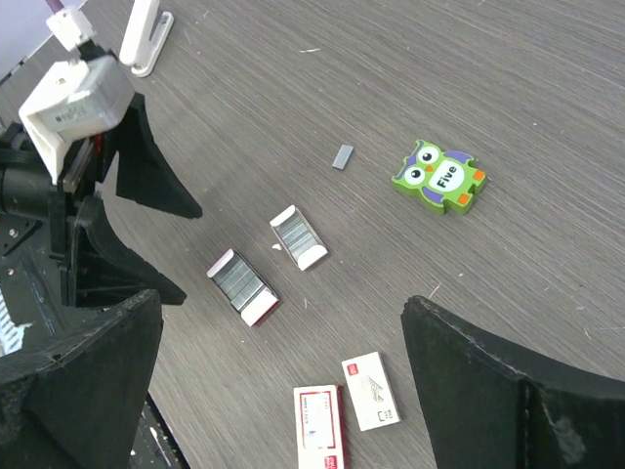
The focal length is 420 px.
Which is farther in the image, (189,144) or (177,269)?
(189,144)

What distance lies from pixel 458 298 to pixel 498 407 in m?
0.291

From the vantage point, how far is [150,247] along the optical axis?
0.461 metres

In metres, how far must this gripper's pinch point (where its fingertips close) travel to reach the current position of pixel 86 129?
0.162

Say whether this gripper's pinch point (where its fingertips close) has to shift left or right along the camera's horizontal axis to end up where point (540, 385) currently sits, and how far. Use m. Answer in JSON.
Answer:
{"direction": "right", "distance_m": 0.048}

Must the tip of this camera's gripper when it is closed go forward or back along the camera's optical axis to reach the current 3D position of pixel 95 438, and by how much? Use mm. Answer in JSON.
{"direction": "back", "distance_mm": 57}

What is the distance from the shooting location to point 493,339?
9.8cm

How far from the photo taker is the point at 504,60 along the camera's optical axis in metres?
0.414

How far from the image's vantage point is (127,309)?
0.370 ft

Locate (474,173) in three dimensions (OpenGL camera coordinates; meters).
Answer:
(0.138, 0.052, -0.371)

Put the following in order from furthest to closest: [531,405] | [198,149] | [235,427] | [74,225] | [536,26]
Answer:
[198,149] → [536,26] → [235,427] → [74,225] → [531,405]

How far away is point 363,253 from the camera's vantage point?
15.39 inches

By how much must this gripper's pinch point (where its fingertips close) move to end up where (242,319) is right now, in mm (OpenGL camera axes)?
(-55, -62, -254)

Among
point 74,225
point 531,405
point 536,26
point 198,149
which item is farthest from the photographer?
point 198,149

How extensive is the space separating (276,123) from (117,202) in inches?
8.49

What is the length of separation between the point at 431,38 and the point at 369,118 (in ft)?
0.351

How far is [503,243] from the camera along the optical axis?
14.21 inches

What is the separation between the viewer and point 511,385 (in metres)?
0.075

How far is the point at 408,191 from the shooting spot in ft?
1.284

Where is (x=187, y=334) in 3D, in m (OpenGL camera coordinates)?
(-0.126, -0.100, -0.413)

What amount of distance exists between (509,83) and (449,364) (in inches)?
15.00

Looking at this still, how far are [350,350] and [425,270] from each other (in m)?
0.095

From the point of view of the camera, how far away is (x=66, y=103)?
0.706 feet

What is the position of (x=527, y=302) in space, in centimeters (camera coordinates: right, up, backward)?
(16.9, -5.4, -34.1)

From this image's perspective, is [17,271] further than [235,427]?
Yes

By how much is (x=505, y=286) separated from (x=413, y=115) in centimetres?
18.4

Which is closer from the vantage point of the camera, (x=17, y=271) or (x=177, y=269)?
(x=177, y=269)
